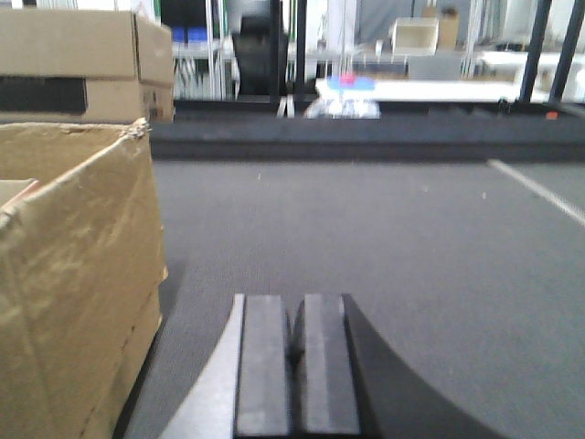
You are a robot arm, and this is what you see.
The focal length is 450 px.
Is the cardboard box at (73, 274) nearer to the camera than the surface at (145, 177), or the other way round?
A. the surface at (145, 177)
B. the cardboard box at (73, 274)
B. the cardboard box at (73, 274)
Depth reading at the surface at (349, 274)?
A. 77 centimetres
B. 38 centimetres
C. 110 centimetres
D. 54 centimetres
D. 54 centimetres
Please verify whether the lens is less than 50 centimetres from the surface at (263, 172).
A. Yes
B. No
B. No
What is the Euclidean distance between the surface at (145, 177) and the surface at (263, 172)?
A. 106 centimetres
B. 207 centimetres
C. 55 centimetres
C. 55 centimetres
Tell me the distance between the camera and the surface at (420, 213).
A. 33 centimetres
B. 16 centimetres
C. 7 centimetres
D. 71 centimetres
D. 71 centimetres
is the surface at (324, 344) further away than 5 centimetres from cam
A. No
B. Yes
B. Yes
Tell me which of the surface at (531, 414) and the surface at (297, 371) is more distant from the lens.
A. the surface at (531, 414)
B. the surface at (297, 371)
A. the surface at (531, 414)
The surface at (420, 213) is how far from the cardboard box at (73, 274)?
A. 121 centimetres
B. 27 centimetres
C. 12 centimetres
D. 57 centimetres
D. 57 centimetres
